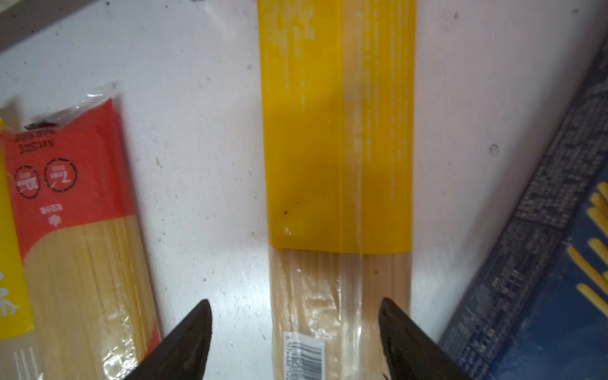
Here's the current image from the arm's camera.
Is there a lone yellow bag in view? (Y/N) Y.
